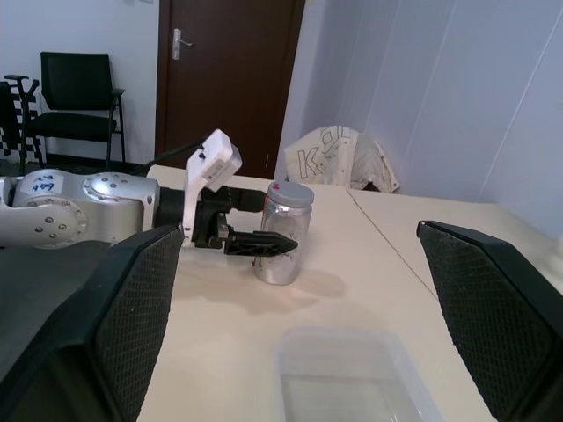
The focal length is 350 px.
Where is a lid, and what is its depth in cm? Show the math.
Pixel: (290, 193)
Opposite edges: (268, 190), (313, 199)
Apparent size = √((313 − 268)² + (199 − 190)²) = 46 px
True size ≈ 5.1 cm
Distance from the camera = focal length × true size / apparent size = 350 × 5.1 / 46 = 38.8 cm
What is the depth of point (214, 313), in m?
0.338
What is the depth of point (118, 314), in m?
0.062
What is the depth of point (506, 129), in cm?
83.2
